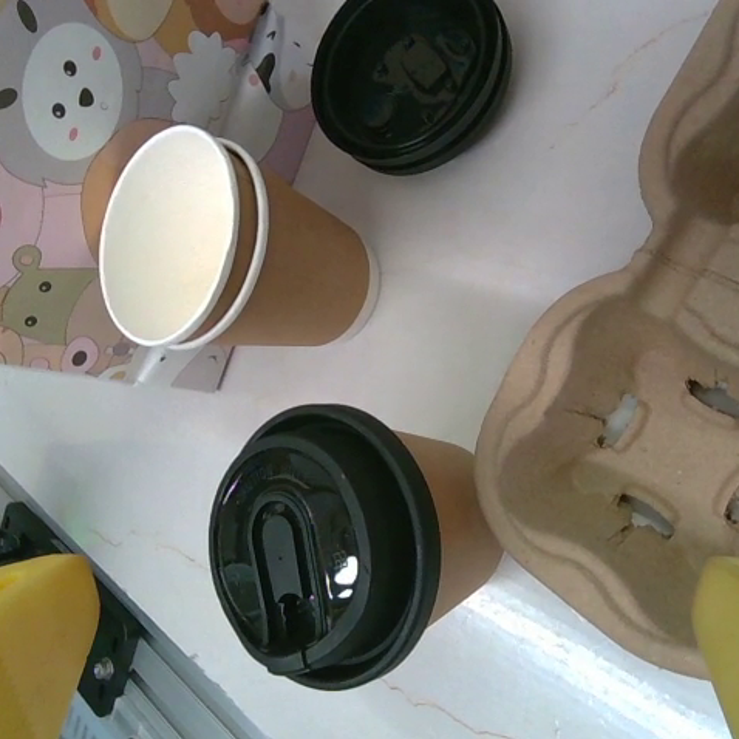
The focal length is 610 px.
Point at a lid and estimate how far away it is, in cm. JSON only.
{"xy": [325, 540], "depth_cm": 17.6}
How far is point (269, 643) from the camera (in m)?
0.180
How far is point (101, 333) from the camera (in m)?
0.289
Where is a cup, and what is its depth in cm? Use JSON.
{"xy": [215, 254], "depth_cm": 22.0}
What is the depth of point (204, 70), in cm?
26.9
